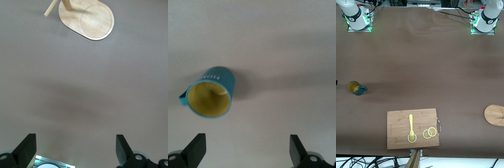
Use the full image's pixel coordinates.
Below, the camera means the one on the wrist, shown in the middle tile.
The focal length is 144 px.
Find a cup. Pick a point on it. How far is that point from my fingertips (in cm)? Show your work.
Where the fingertips would meet: pixel (249, 137), depth ≈ 16.4 cm
Cup: pixel (211, 96), depth ≈ 34.9 cm
Ahead = object depth - fingertip depth = 34.9 - 16.4 = 18.5 cm
Right of the fingertips ≈ -10.3 cm
Down from the fingertips ≈ -3.3 cm
Total distance = sqrt(ahead^2 + right^2 + down^2) = sqrt(18.5^2 + (-10.3)^2 + (-3.3)^2) = 21.4 cm
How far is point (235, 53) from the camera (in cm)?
32.0
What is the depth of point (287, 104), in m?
0.38
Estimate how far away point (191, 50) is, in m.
0.31
